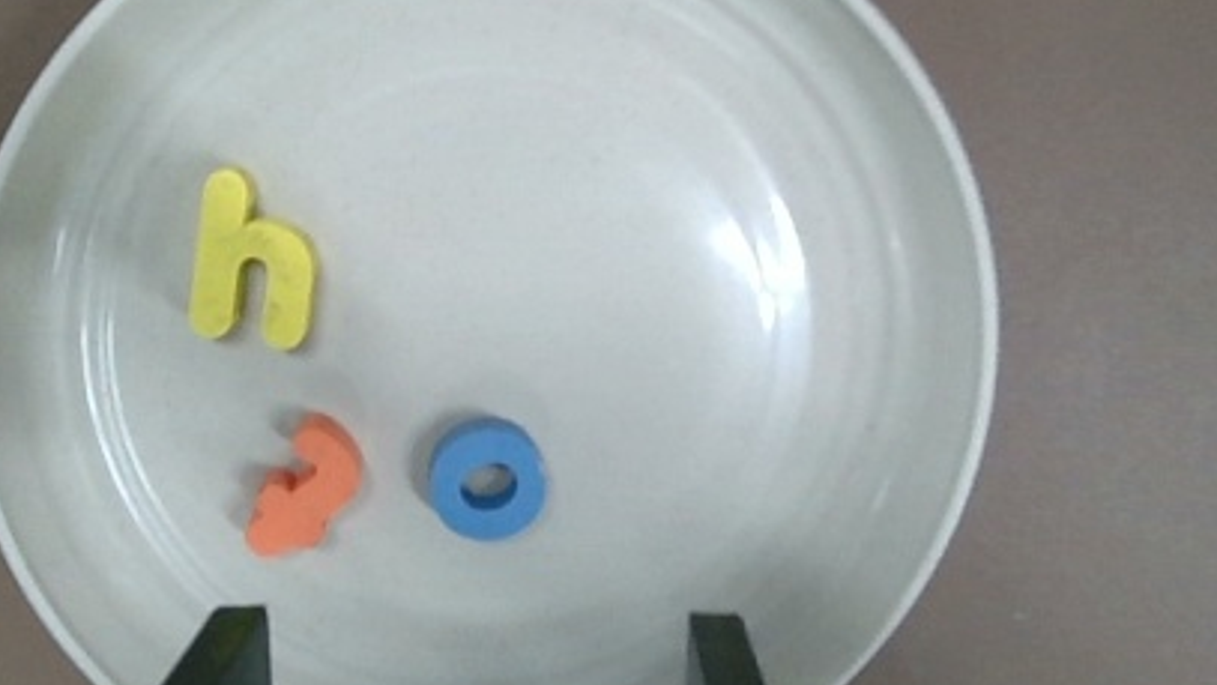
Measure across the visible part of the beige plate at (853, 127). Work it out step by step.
True span ≈ 19.8 cm
Edges: (44, 67), (912, 603)
Span in pixels = √((912 - 44)² + (603 - 67)²) = 1020 px
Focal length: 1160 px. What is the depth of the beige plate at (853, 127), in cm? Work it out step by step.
Distance from the camera = focal length × true span / span in pixels = 1160 × 19.8 / 1020 = 22.5 cm
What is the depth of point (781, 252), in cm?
24.1
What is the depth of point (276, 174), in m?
0.228
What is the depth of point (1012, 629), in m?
0.274
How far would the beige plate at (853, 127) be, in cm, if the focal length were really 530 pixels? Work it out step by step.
Distance from the camera = focal length × true span / span in pixels = 530 × 19.8 / 1020 = 10.3 cm
